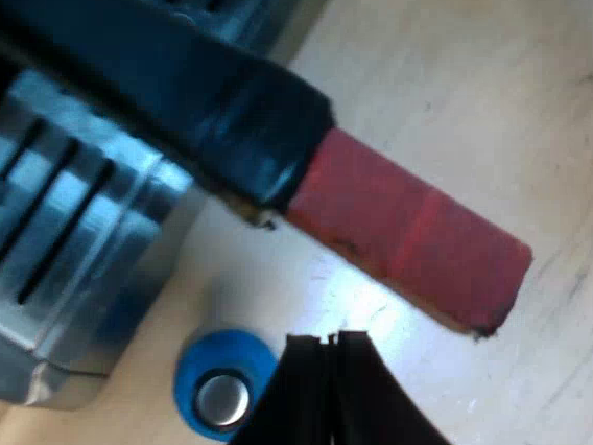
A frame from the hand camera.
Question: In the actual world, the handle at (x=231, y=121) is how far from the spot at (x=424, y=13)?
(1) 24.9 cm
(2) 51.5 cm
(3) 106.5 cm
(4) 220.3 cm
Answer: 1

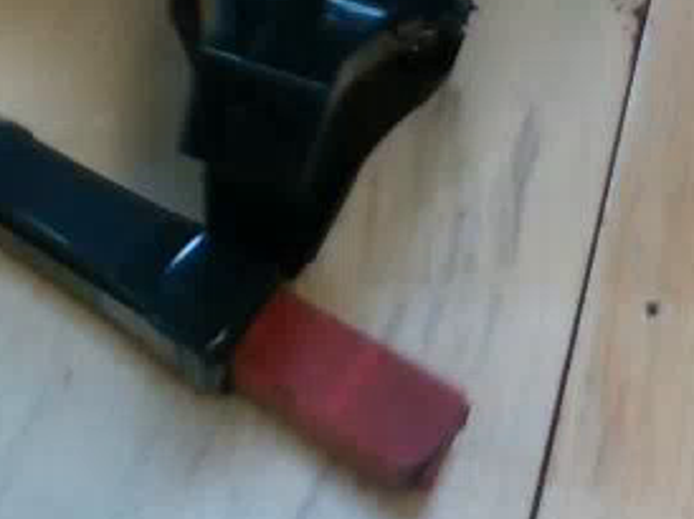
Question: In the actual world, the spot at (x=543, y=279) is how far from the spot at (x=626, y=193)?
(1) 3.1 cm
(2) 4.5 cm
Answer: 1

